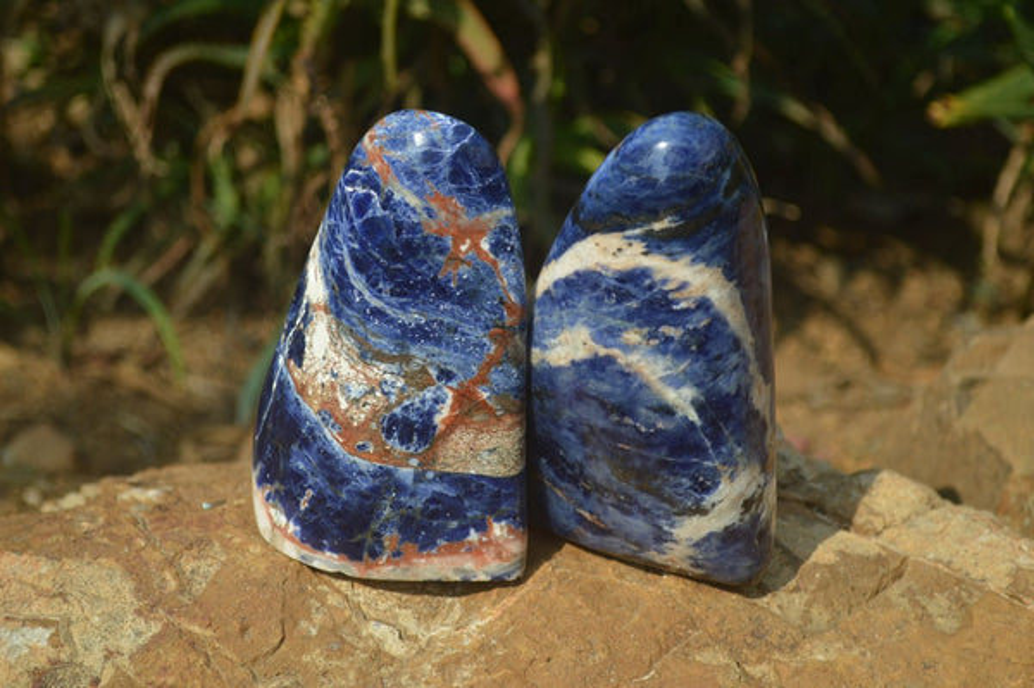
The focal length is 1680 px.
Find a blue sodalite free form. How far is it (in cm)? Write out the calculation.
Position in the image: (402, 369)
Opposite edges: (381, 576), (429, 114)
Span in pixels = sqrt((429 - 381)**2 + (576 - 114)**2) = 464 px
Actual span ~ 11.6 cm
Distance = focal length * actual span / span in pixels = 1680 * 11.6 / 464 = 42.0 cm
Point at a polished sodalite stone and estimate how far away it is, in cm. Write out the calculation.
Position in the image: (660, 361)
Opposite edges: (657, 564), (664, 116)
Span in pixels = sqrt((664 - 657)**2 + (564 - 116)**2) = 448 px
Actual span ~ 11.1 cm
Distance = focal length * actual span / span in pixels = 1680 * 11.1 / 448 = 41.6 cm
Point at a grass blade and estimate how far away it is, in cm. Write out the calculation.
Position in the image: (140, 300)
Opposite edges: (81, 283), (181, 349)
Span in pixels = sqrt((181 - 81)**2 + (349 - 283)**2) = 120 px
Actual span ~ 4.5 cm
Distance = focal length * actual span / span in pixels = 1680 * 4.5 / 120 = 63.0 cm
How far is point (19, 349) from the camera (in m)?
0.691
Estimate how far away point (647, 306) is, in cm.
40.7
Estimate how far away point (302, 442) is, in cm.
42.6
